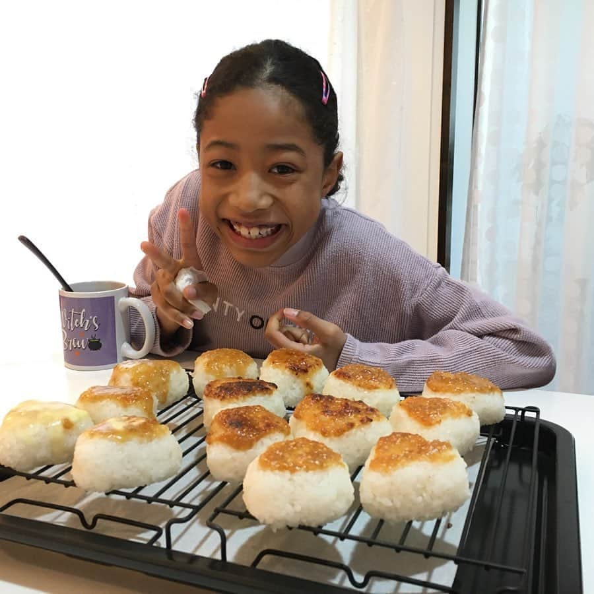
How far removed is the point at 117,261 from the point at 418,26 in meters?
1.34

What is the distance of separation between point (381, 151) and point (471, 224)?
0.43 metres

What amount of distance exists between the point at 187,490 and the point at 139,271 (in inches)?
38.5

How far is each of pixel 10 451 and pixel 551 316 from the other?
1749 mm

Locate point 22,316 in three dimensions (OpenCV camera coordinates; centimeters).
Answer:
(-95, 7, 215)

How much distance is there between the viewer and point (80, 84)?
2150mm

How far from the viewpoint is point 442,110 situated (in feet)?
7.02

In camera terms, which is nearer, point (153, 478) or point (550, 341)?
point (153, 478)

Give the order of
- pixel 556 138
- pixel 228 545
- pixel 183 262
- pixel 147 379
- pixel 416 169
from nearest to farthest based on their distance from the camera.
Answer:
pixel 228 545, pixel 147 379, pixel 183 262, pixel 556 138, pixel 416 169

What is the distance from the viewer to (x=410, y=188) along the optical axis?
224 centimetres

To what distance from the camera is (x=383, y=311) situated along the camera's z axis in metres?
1.32

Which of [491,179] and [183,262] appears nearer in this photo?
[183,262]

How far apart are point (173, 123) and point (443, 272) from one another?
136 cm

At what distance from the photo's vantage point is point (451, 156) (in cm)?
219

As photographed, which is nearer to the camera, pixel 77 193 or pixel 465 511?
pixel 465 511

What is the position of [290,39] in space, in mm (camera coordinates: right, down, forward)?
(-25, -923, 2230)

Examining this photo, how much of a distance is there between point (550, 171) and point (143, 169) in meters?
1.40

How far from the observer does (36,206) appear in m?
2.15

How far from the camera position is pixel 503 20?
1895mm

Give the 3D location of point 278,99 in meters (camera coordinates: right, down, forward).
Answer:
(-0.03, -0.34, 1.07)

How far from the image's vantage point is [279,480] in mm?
552

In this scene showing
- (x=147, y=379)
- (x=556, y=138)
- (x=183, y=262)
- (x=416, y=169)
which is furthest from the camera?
(x=416, y=169)

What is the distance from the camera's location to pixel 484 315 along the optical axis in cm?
120
